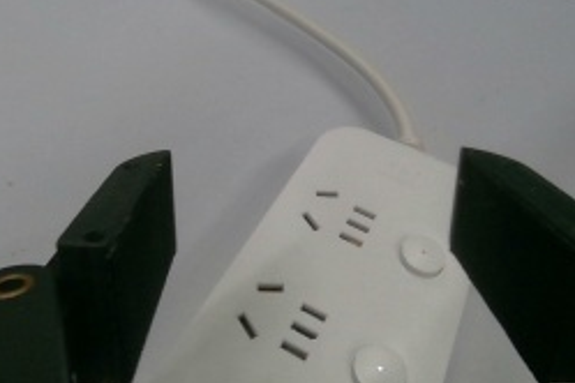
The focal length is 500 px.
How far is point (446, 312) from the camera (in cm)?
14.6
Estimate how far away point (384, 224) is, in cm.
16.5
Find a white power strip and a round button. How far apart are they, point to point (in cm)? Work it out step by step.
White power strip: pixel (312, 354), depth ≈ 13.3 cm
Round button: pixel (377, 363), depth ≈ 13.2 cm
Gap across the image ≈ 1.7 cm
Depth gap = 13.3 − 13.2 = 0.1 cm
Distance = √(gap across the image² + depth gap²) = √(1.7² + 0.1²) = 1.7 cm
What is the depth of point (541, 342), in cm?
7.5
